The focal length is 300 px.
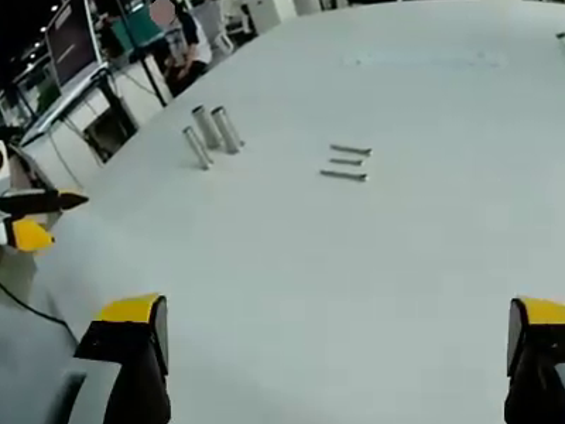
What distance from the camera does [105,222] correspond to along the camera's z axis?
40.7 centimetres

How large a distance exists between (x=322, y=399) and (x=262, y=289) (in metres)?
0.10

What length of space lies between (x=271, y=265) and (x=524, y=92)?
376mm

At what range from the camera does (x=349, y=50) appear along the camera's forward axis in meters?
0.54

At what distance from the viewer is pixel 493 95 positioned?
0.29m

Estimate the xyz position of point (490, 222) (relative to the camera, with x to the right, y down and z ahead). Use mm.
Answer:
(161, 14, 195)

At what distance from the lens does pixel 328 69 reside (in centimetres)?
50.0

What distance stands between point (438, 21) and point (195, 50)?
2123 mm

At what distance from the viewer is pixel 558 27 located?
358mm

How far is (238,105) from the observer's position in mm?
520

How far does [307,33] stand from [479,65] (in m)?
0.56

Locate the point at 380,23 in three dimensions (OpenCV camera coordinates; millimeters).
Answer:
(244, -485, 633)

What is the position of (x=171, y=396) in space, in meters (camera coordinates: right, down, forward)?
(-0.092, 0.148, 0.195)

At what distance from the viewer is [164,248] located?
318 millimetres

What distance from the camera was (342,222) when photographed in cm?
25.5

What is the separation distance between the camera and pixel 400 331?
0.17m

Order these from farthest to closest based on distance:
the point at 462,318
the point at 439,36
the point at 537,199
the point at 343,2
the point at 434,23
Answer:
the point at 343,2 → the point at 434,23 → the point at 439,36 → the point at 537,199 → the point at 462,318

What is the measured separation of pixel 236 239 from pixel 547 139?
0.34 m

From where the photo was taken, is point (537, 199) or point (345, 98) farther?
point (345, 98)

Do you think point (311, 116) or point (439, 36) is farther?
point (439, 36)

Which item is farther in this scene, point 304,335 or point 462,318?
point 304,335

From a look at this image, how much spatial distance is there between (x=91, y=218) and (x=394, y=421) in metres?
0.50

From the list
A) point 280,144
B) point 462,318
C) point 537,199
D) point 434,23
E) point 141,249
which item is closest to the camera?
point 462,318
